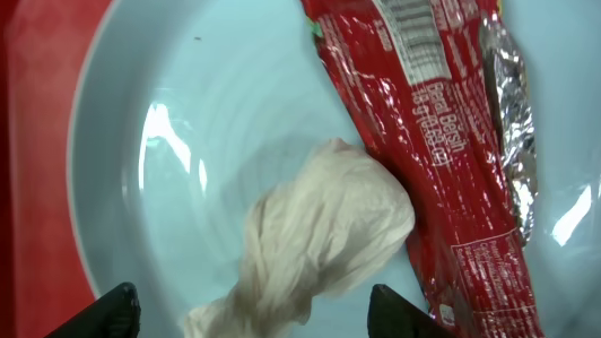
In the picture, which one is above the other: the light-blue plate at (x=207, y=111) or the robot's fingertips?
The light-blue plate at (x=207, y=111).

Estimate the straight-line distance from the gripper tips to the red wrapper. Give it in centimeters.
9.2 centimetres.

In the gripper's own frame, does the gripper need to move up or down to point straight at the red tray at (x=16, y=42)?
Up.

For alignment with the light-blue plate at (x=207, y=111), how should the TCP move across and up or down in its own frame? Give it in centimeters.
Left by 1.7 centimetres, then up by 3.4 centimetres.

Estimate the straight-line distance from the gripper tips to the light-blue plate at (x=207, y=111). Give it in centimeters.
6.8 centimetres.

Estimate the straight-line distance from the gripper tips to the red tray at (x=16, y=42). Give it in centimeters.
14.8 centimetres.

